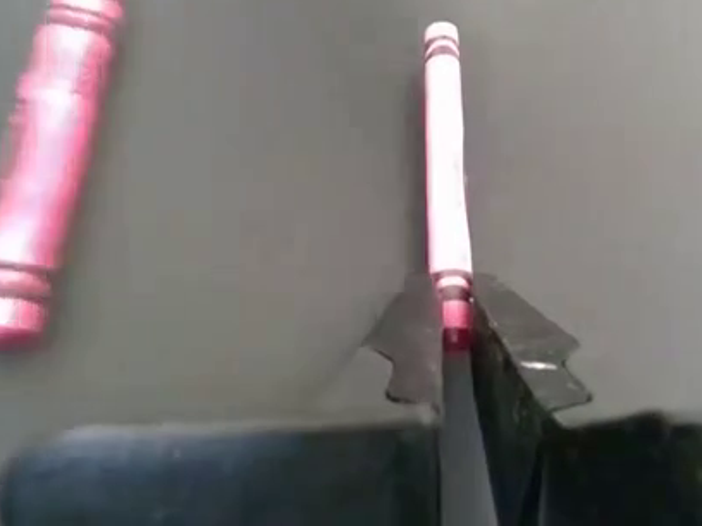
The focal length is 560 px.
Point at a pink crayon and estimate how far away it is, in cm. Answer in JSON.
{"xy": [12, 251], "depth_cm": 10.2}
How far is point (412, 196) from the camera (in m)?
0.134
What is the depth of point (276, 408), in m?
0.103
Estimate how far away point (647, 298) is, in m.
0.135
